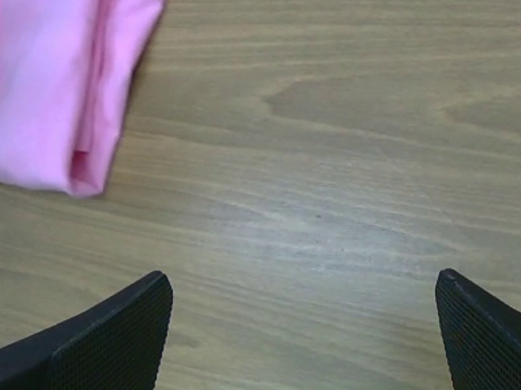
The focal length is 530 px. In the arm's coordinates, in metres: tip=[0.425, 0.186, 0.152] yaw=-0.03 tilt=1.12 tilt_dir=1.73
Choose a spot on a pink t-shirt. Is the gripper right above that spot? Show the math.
Pink t-shirt: pixel (24, 15)
Going straight down, the gripper lands at: (400, 302)
Offset right in the picture ≈ -0.251 m
Offset up in the picture ≈ 0.204 m
Picture right, in the arm's axes = (cos(yaw), sin(yaw)) = (cos(-0.03), sin(-0.03)) = (1.000, -0.030)
Picture up, in the arm's axes = (-sin(yaw), cos(yaw)) = (0.030, 1.000)
Move = offset right × picture right + offset up × picture up = -0.251 × (1.000, -0.030) + 0.204 × (0.030, 1.000) = (-0.245, 0.212) m
New position = tip + move = (0.425, 0.186) + (-0.245, 0.212) = (0.180, 0.398) m
Length of the move = √((-0.245)² + 0.212²) = 0.324 m
Lined up (within 0.02 m)? 0.324 ≥ 0.02, so no
